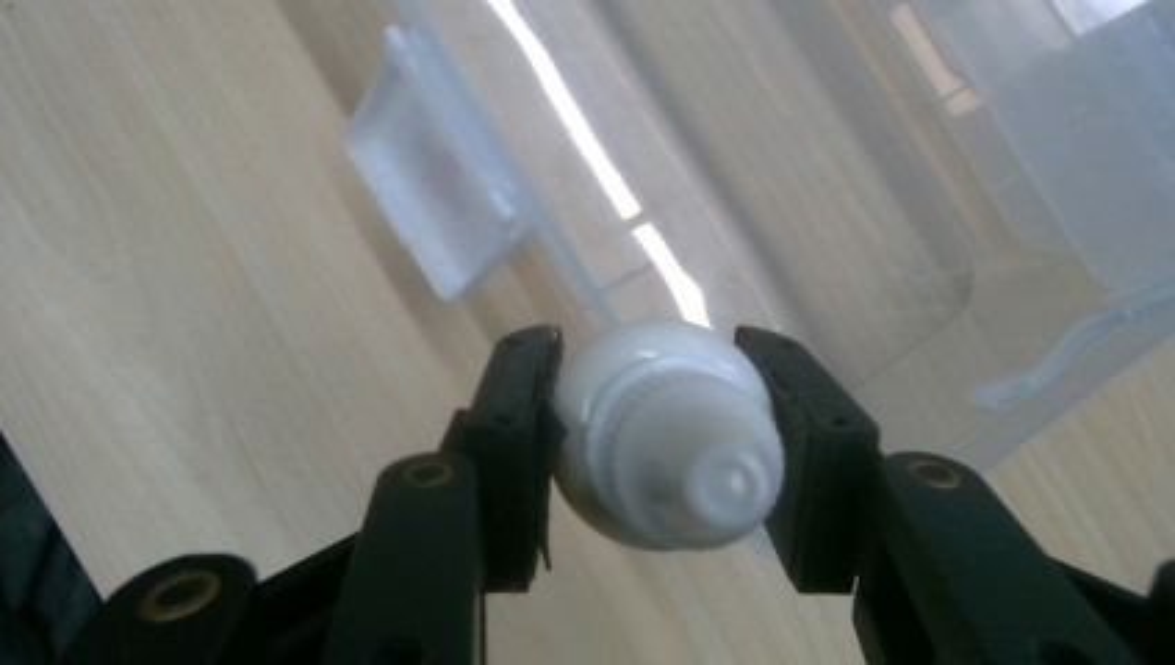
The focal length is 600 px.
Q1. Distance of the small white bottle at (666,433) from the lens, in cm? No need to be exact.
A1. 7cm

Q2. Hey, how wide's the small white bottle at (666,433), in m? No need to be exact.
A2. 0.03m

